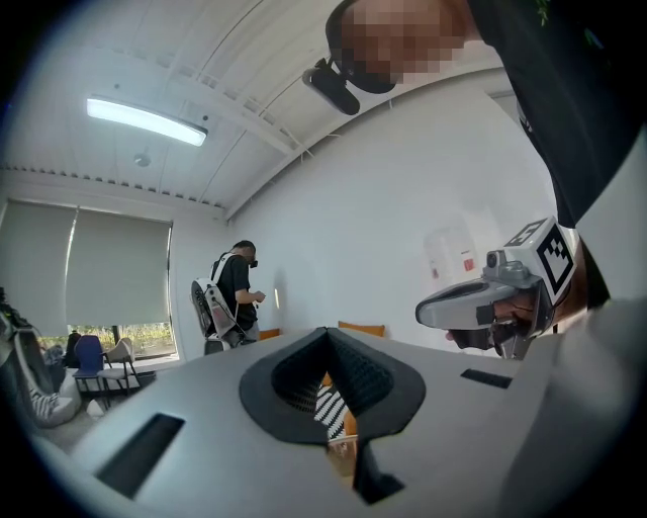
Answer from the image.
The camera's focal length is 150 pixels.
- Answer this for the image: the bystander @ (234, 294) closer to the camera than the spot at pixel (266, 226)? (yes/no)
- yes
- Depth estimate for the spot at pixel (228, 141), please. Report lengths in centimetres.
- It's roughly 136.2 cm from the lens.
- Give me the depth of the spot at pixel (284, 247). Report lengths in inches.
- I'd say 71.2 in.
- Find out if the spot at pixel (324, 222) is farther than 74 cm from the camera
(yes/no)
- yes
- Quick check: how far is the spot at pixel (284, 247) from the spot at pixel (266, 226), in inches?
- Approximately 21.2 in.
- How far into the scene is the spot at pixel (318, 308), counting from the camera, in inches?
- Around 57.5 in.
